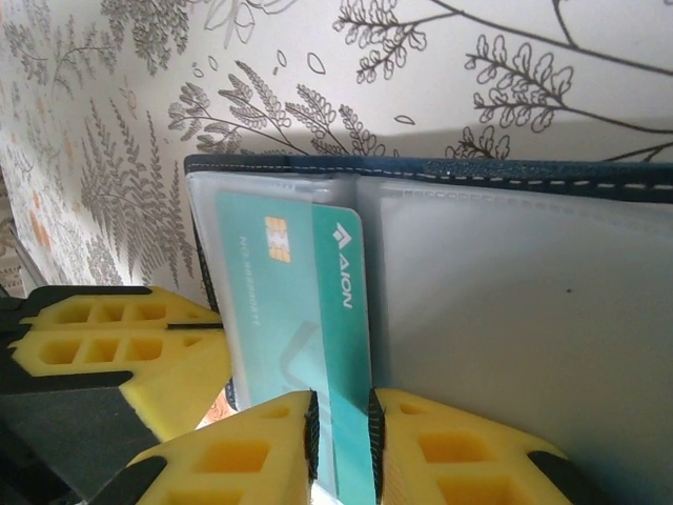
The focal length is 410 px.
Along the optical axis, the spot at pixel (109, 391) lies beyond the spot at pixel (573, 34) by 2.1 inches.
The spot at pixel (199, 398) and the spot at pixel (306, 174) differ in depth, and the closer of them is the spot at pixel (306, 174).
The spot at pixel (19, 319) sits 5.2 inches from the camera.
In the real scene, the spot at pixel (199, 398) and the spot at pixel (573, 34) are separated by 5.3 inches, point to point.
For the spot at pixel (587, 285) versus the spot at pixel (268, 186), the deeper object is the spot at pixel (268, 186).
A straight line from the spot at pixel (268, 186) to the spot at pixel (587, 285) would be 2.7 inches long.
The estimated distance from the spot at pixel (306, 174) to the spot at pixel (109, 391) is 3.2 inches.
